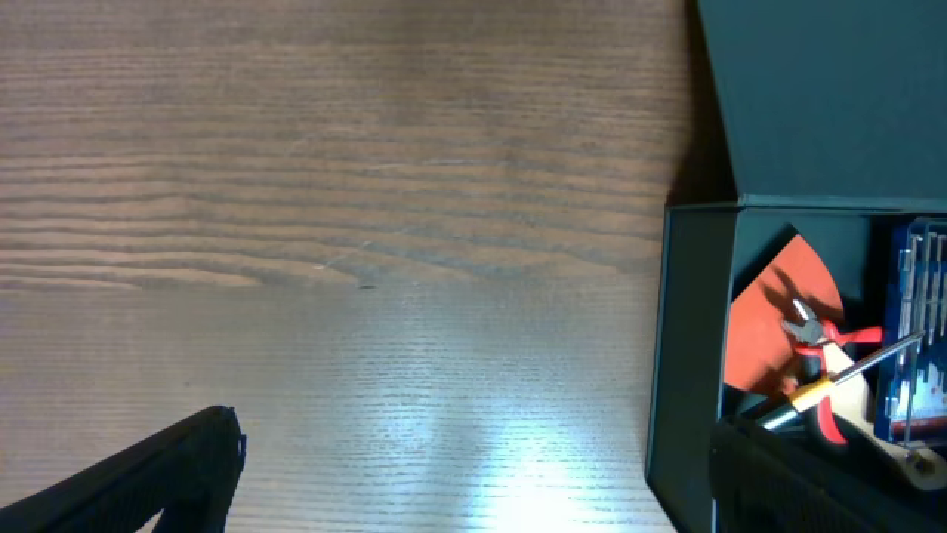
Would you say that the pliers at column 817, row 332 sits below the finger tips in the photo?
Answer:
No.
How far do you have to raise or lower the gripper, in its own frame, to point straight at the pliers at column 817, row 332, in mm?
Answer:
For the arm to point straight at the pliers at column 817, row 332, its up/down shift in the gripper's frame is 79 millimeters down.
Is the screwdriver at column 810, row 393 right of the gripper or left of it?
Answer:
Going by the photo, right.
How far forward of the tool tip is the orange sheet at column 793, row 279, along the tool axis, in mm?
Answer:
I'd say 184 millimeters.
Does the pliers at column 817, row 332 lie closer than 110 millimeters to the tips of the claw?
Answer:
no
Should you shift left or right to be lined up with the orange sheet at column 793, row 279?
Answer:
I'd say right.
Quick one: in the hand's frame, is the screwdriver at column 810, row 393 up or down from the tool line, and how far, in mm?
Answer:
For the arm to point straight at the screwdriver at column 810, row 393, its up/down shift in the gripper frame is 110 millimeters down.
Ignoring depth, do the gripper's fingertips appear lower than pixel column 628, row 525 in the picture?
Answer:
No.
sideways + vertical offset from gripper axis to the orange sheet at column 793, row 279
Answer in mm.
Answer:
Move the gripper 190 millimeters right and 60 millimeters down.
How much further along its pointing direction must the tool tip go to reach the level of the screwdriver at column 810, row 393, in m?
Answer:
0.140 meters ahead.
